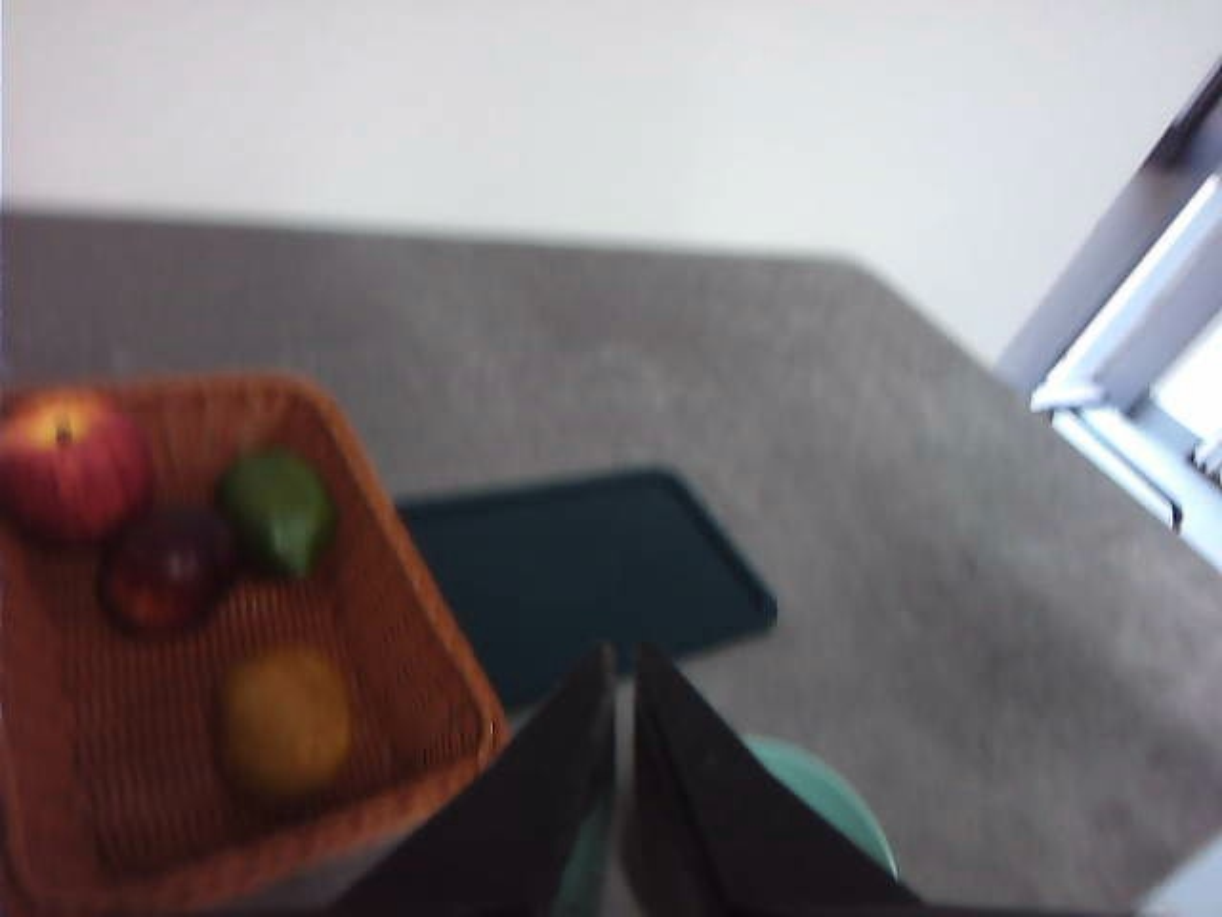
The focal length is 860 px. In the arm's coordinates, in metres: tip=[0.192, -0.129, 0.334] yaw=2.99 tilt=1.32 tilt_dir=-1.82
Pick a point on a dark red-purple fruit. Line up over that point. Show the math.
Dark red-purple fruit: at (167, 566)
Going straight down, the gripper lands: below the image
Error right in the image ≈ -0.142 m
Error up in the image ≈ 0.216 m
Image right, in the arm's axes = (cos(yaw), sin(yaw)) = (cos(2.99), sin(2.99)) = (-0.989, 0.151)
Image up, in the arm's axes = (-sin(yaw), cos(yaw)) = (-0.151, -0.989)
Move = error right · image right + error up · image up = -0.142 · (-0.989, 0.151) + 0.216 · (-0.151, -0.989) = (0.108, -0.235) m
New position = tip + move = (0.192, -0.129) + (0.108, -0.235) = (0.300, -0.364) m
Length of the move = √(0.108² + (-0.235)²) = 0.259 m
Lined up to begin with (within 0.02 m)? 0.259 ≥ 0.02, so no
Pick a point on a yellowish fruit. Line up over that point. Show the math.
Yellowish fruit: at (281, 719)
Going straight down, the gripper lands: below the image
Error right in the image ≈ -0.071 m
Error up in the image ≈ 0.155 m
Image right, in the arm's axes = (cos(yaw), sin(yaw)) = (cos(2.99), sin(2.99)) = (-0.989, 0.151)
Image up, in the arm's axes = (-sin(yaw), cos(yaw)) = (-0.151, -0.989)
Move = error right · image right + error up · image up = -0.071 · (-0.989, 0.151) + 0.155 · (-0.151, -0.989) = (0.047, -0.164) m
New position = tip + move = (0.192, -0.129) + (0.047, -0.164) = (0.239, -0.293) m
Length of the move = √(0.047² + (-0.164)²) = 0.171 m
Lined up to begin with (within 0.02 m)? 0.171 ≥ 0.02, so no
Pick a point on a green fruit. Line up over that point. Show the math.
Green fruit: at (277, 511)
Going straight down, the gripper lands: below the image
Error right in the image ≈ -0.110 m
Error up in the image ≈ 0.268 m
Image right, in the arm's axes = (cos(yaw), sin(yaw)) = (cos(2.99), sin(2.99)) = (-0.989, 0.151)
Image up, in the arm's axes = (-sin(yaw), cos(yaw)) = (-0.151, -0.989)
Move = error right · image right + error up · image up = -0.110 · (-0.989, 0.151) + 0.268 · (-0.151, -0.989) = (0.068, -0.282) m
New position = tip + move = (0.192, -0.129) + (0.068, -0.282) = (0.260, -0.411) m
Length of the move = √(0.068² + (-0.282)²) = 0.290 m
Lined up to begin with (within 0.02 m)? 0.290 ≥ 0.02, so no
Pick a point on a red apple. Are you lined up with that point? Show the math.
Red apple: at (73, 467)
Going straight down, the gripper lands: below the image
Error right in the image ≈ -0.198 m
Error up in the image ≈ 0.248 m
Image right, in the arm's axes = (cos(yaw), sin(yaw)) = (cos(2.99), sin(2.99)) = (-0.989, 0.151)
Image up, in the arm's axes = (-sin(yaw), cos(yaw)) = (-0.151, -0.989)
Move = error right · image right + error up · image up = -0.198 · (-0.989, 0.151) + 0.248 · (-0.151, -0.989) = (0.158, -0.275) m
New position = tip + move = (0.192, -0.129) + (0.158, -0.275) = (0.350, -0.404) m
Length of the move = √(0.158² + (-0.275)²) = 0.317 m
Lined up (within 0.02 m)? 0.317 ≥ 0.02, so no
